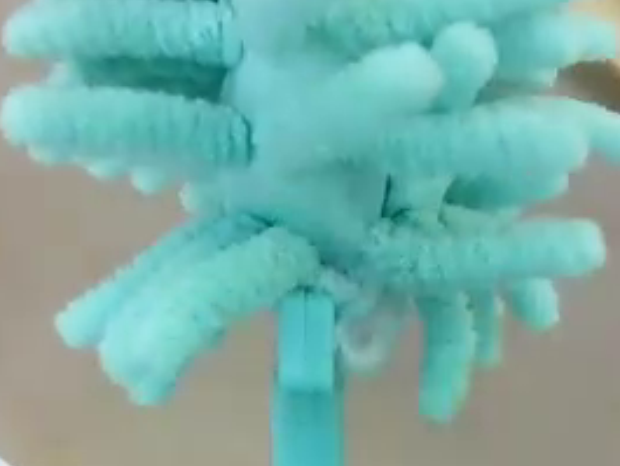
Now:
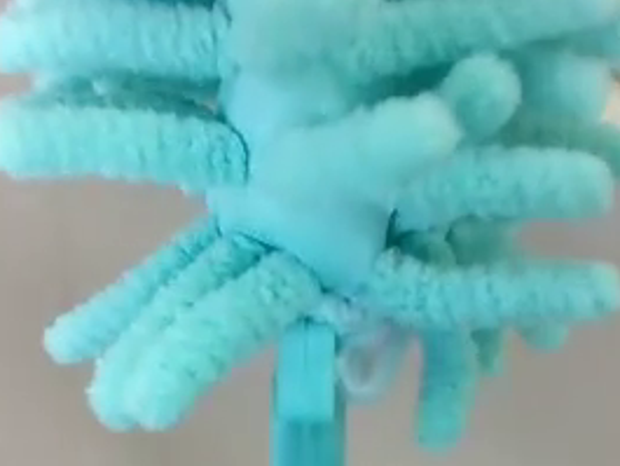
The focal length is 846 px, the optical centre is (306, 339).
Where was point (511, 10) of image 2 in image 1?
moved
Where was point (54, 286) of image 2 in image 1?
out of view
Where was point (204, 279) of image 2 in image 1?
moved
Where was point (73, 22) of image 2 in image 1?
moved
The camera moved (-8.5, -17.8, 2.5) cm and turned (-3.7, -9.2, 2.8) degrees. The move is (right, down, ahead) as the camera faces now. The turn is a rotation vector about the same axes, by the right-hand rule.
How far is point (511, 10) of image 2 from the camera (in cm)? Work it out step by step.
Same point in image 1: it moved, so can't triangulate
Depth by eye ~ 10.4 cm
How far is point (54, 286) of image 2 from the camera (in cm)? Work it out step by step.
Same point in image 1: out of view, so can't triangulate
Depth by eye ~ 54.1 cm
